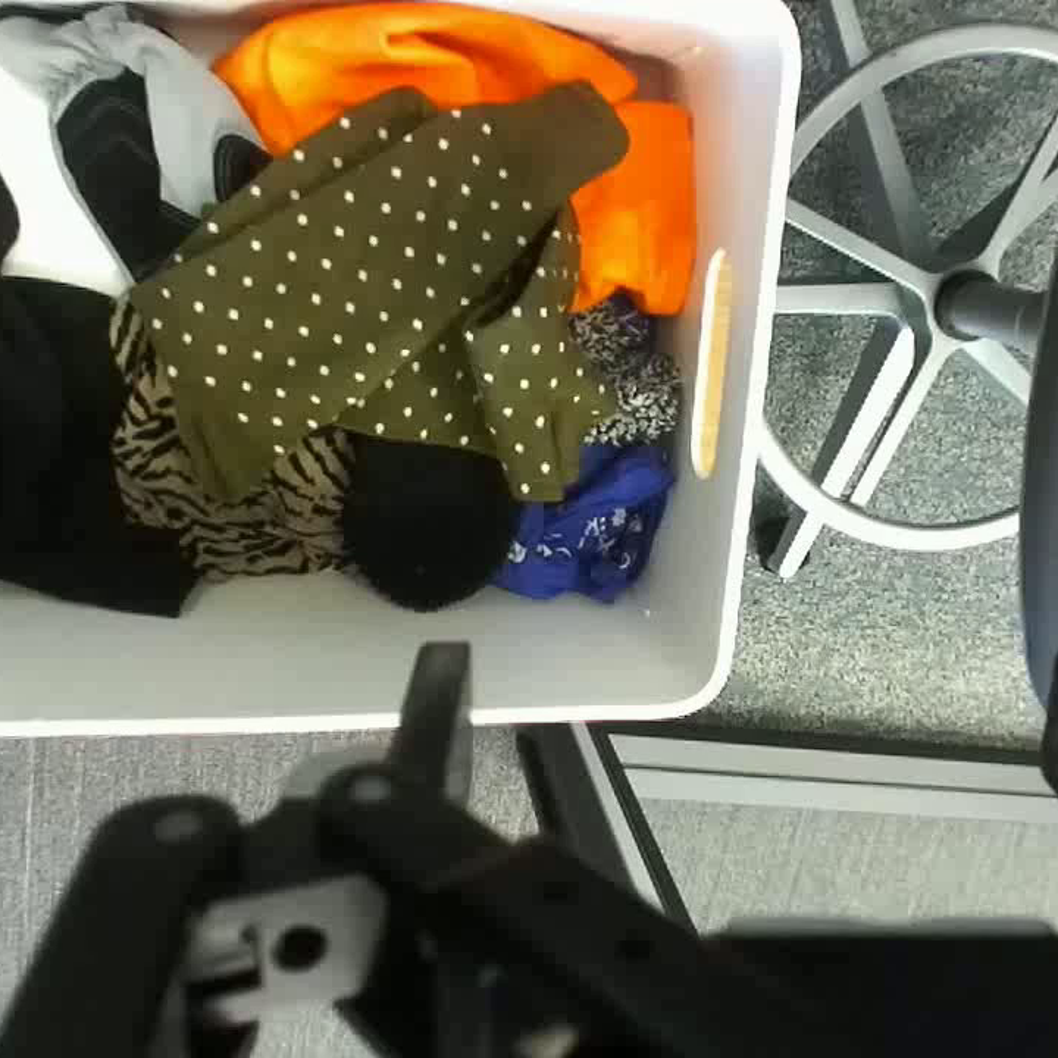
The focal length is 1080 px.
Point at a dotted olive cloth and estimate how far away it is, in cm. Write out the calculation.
Location: (362, 296)
Edges: (134, 290), (572, 292)
Size in pixels = sqrt((572 - 134)^2 + (292 - 290)^2) = 438 px
Physical size: about 17.9 cm
Distance from the camera = focal length * physical size / size in pixels = 1080 * 17.9 / 438 = 44.1 cm
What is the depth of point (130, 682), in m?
0.462
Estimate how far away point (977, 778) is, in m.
1.476
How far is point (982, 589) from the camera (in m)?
1.420
